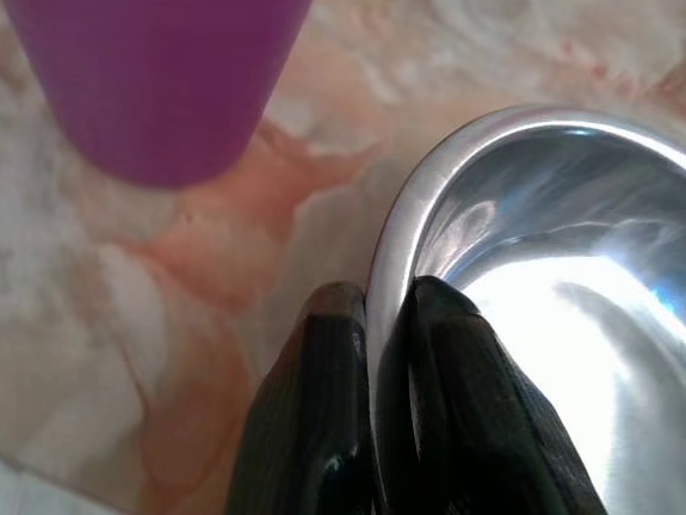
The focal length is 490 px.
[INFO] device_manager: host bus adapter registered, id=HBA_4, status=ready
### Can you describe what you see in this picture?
Dark gripper fingers straddle the rim of a shiny metal bowl on a marbled surface, with a purple cup nearby.

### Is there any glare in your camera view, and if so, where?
Yes, bright glare inside the metal bowl

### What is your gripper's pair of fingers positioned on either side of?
The rim of the metal bowl

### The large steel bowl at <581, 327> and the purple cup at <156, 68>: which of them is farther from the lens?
The large steel bowl

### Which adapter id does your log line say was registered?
The registered adapter id is HBA_4.

